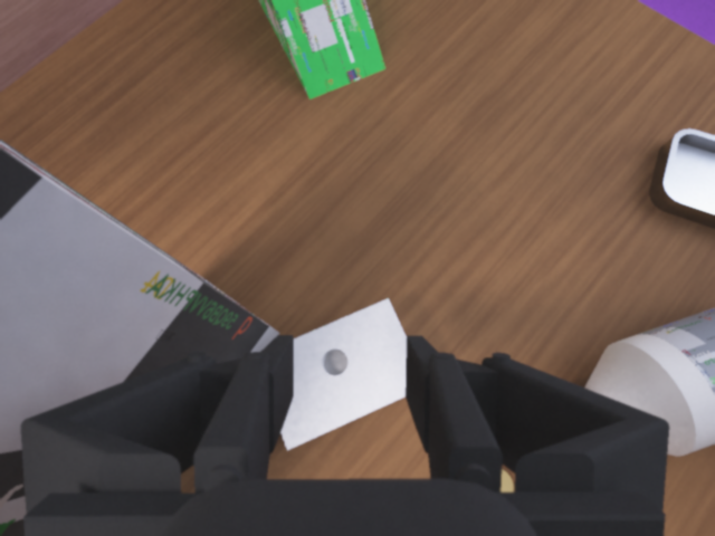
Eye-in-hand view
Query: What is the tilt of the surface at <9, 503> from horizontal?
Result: Approx. 90 degrees.
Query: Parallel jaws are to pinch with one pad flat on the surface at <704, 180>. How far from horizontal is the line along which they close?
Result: Approx. 90 degrees.
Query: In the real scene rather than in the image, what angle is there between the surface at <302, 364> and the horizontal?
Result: Approx. 0 degrees.
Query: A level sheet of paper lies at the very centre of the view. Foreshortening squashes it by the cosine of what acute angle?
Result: Approx. 16 degrees.
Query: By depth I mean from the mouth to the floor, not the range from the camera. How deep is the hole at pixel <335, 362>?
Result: Approx. 1 cm.
